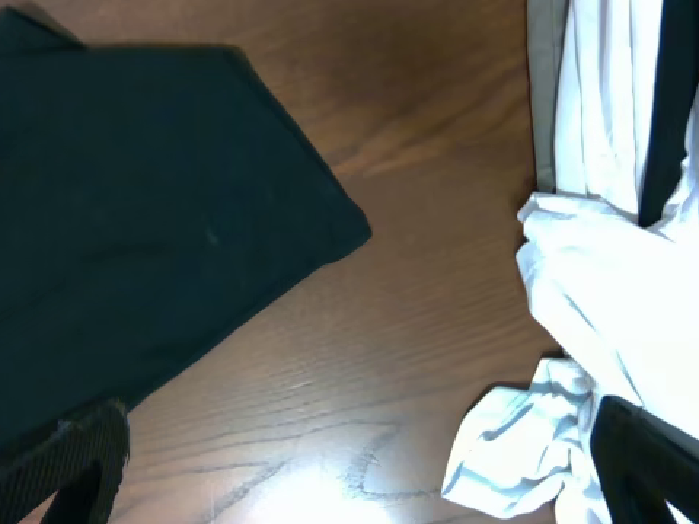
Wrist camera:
Gust hitting the dark fabric at (x=124, y=203) on its centre-facing side: would it move left or right in the photo?
Answer: left
If the dark fabric at (x=124, y=203) were shoved to the right across the picture, would it head toward the edge or the middle?
Answer: the middle
